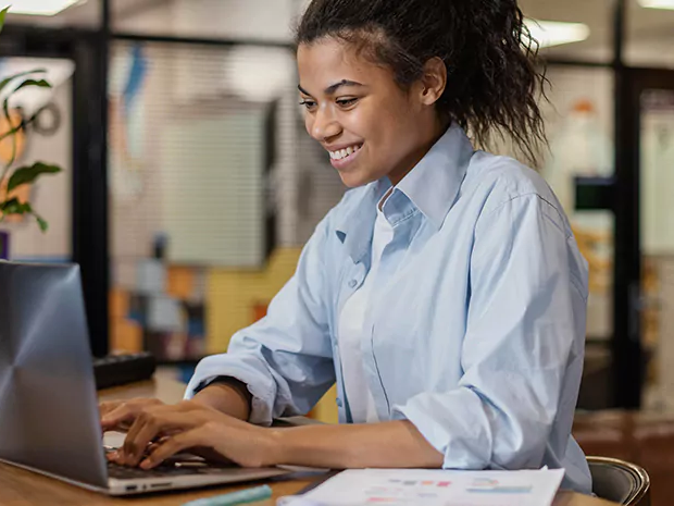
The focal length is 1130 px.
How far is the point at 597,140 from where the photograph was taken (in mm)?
5680

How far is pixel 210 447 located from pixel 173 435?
0.04 metres

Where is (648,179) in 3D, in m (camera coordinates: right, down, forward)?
(1.59, -0.38, 5.78)

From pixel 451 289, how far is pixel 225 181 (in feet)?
12.1

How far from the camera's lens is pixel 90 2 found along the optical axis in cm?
479

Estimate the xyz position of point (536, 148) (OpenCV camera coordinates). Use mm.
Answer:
(292, -153, 1650)

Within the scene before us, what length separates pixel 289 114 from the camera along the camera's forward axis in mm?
5066

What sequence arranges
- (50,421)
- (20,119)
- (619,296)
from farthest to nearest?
(619,296), (20,119), (50,421)

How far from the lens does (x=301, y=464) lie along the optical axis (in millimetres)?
1199

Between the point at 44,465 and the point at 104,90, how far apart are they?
3.82 m

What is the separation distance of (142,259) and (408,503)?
4004 millimetres

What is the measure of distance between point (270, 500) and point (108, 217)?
390 cm

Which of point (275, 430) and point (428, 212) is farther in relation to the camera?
point (428, 212)

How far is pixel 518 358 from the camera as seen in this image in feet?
4.06

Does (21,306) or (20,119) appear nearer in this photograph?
(21,306)

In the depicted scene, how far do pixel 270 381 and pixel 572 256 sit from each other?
0.46 m

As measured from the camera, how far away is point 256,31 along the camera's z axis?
5007 mm

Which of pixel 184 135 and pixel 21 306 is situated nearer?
pixel 21 306

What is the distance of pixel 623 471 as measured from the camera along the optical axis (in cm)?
155

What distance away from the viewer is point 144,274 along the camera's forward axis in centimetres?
492

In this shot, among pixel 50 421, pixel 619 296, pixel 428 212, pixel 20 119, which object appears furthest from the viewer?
pixel 619 296

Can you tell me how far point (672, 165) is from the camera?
19.1 ft

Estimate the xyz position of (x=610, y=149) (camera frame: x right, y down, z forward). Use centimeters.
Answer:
(138, -52, 571)
